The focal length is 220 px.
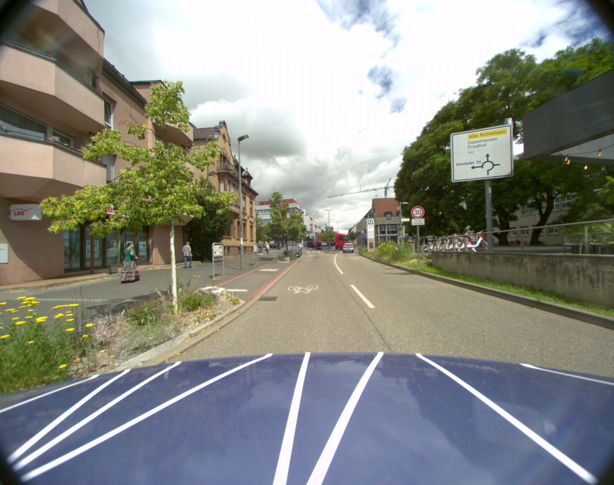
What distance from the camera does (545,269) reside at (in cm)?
515

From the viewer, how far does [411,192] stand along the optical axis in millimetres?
25172

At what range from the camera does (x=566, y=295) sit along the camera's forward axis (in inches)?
185

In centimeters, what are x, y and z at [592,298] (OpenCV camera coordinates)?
(559, 106, 425)

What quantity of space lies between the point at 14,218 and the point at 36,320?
15.8ft

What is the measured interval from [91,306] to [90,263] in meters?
6.10

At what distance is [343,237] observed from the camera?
46.1 metres

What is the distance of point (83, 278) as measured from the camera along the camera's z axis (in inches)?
366

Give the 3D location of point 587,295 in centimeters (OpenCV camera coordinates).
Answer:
(560, 102, 432)

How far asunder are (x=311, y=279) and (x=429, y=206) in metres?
17.0

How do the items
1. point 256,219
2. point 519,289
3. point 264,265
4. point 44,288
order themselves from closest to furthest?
point 519,289, point 44,288, point 264,265, point 256,219

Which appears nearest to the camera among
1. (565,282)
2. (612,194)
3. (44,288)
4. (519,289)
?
(565,282)

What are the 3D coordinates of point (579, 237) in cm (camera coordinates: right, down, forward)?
(974, -26, 773)

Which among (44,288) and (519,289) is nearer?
(519,289)

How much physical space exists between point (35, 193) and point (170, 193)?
635 centimetres

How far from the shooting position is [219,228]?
696 inches

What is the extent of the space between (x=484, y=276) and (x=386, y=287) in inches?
123

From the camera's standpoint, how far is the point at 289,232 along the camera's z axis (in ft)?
67.2

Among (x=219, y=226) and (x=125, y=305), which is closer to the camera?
(x=125, y=305)

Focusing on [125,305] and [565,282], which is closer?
[565,282]

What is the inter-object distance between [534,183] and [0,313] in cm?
2943

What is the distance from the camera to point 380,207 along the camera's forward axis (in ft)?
233

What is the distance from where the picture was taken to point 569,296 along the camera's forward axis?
15.2 feet
